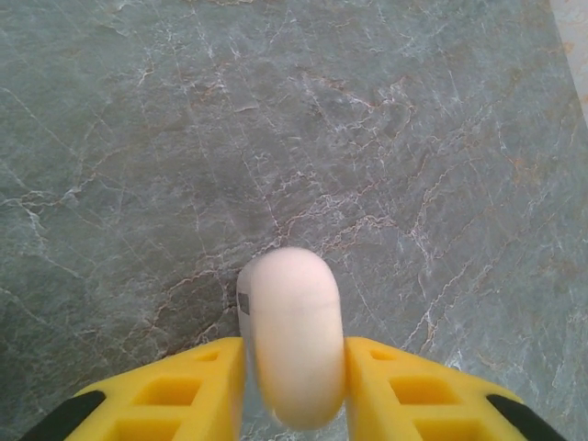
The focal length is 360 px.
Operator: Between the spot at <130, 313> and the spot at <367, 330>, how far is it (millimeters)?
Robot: 102
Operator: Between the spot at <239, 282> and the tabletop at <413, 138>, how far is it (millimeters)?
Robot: 144
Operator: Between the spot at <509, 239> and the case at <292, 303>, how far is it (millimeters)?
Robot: 235
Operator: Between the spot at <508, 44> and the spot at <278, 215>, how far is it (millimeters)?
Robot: 313
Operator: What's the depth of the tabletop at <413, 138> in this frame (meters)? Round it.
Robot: 0.21
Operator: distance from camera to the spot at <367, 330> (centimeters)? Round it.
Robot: 16
